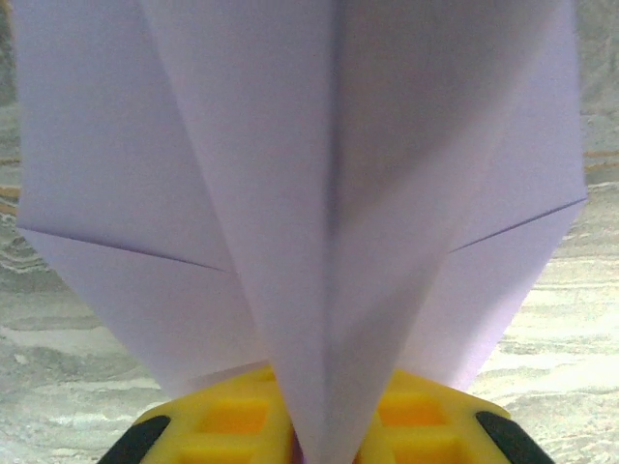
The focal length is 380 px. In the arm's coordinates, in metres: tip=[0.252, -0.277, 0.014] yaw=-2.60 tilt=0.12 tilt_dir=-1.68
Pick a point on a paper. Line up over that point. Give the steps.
Paper: at (383, 144)
Where the gripper would land: (319, 375)
Error right in the image ≈ 0.012 m
Error up in the image ≈ 0.056 m
Image right, in the arm's axes = (cos(yaw), sin(yaw)) = (cos(-2.60), sin(-2.60)) = (-0.857, -0.516)
Image up, in the arm's axes = (-sin(yaw), cos(yaw)) = (0.516, -0.857)
Move = error right × image right + error up × image up = 0.012 × (-0.857, -0.516) + 0.056 × (0.516, -0.857) = (0.019, -0.054) m
Target = tip + move = (0.252, -0.277) + (0.019, -0.054) = (0.271, -0.331) m
Distance to move = √(0.019² + (-0.054)²) = 0.057 m
Already lined up (within 0.02 m)? 0.057 ≥ 0.02, so no
